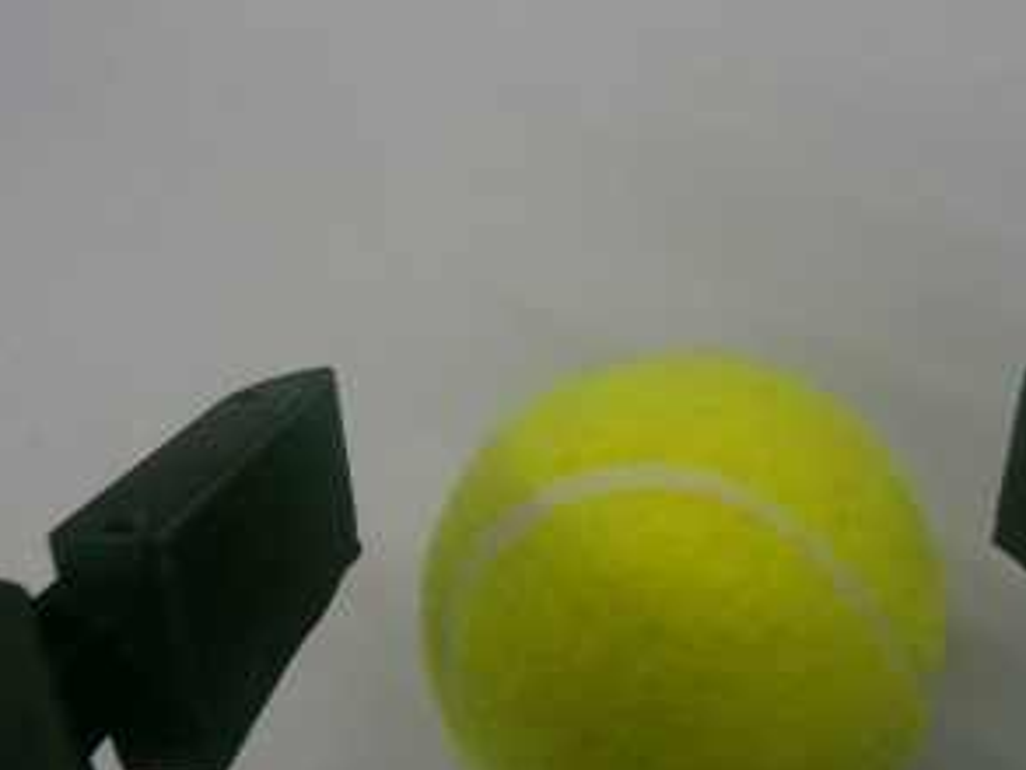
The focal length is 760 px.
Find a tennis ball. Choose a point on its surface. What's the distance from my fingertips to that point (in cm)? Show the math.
Where the fingertips would meet: pixel (682, 463), depth: about 11.2 cm
Tennis ball: pixel (688, 596), depth: about 7.2 cm
Forward = object depth - fingertip depth = 7.2 - 11.2 = -4.0 cm
Right of the fingertips: about -0.3 cm
Down from the fingertips: about 1.0 cm
Distance = sqrt(forward^2 + right^2 + down^2) = sqrt((-4.0)^2 + (-0.3)^2 + 1.0^2) = 4.1 cm
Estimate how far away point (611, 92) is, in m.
0.187
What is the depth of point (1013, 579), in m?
0.127
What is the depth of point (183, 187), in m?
0.202
